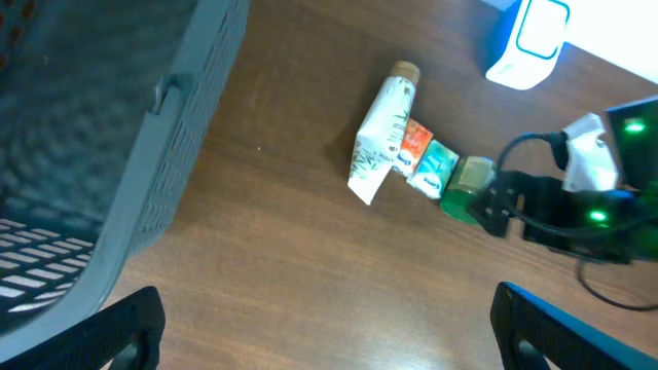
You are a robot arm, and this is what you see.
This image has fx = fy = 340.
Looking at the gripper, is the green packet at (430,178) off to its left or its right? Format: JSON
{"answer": "right"}

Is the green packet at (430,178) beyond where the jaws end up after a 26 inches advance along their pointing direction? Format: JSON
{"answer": false}

